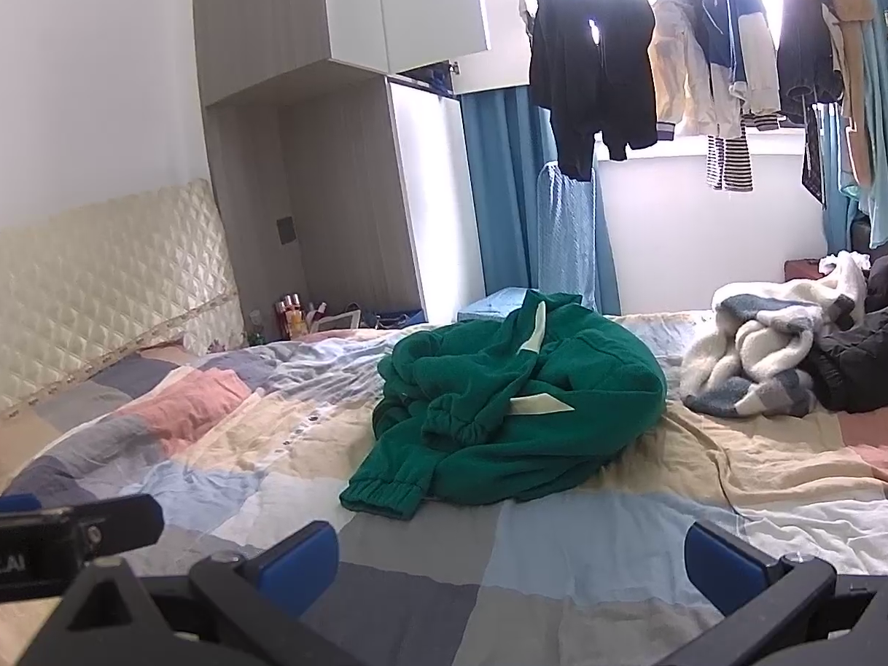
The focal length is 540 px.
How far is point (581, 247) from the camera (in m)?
1.932
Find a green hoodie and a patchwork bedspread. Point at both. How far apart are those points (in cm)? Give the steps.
Green hoodie: pixel (522, 404), depth ~ 62.3 cm
Patchwork bedspread: pixel (246, 444), depth ~ 84.7 cm
Gap in the image plane ~ 47.5 cm
Depth gap = 84.7 - 62.3 = 22.4 cm
Distance = sqrt(gap in the image plane**2 + depth gap**2) = sqrt(47.5**2 + 22.4**2) = 52.5 cm
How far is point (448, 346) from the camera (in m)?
0.813
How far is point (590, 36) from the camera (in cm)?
135.9
